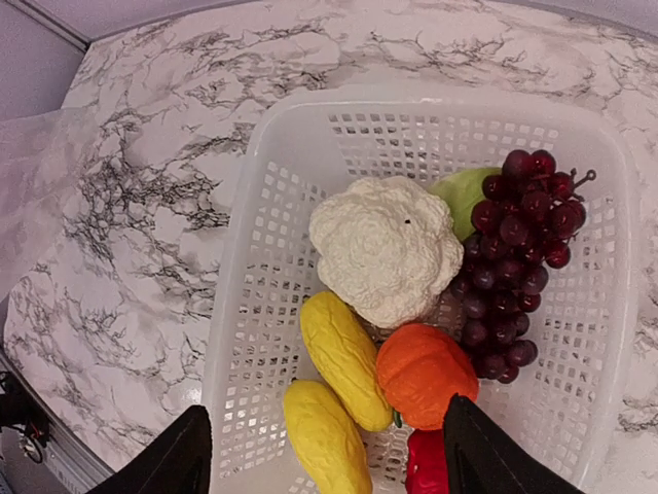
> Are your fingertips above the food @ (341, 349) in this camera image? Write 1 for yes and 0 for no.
0
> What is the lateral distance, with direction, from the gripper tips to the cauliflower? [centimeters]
4.1 centimetres right
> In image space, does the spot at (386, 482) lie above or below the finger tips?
below
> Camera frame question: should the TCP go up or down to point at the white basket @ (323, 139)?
up
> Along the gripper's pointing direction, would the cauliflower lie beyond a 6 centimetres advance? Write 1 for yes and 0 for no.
1
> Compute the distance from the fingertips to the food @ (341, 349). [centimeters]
16.3 centimetres
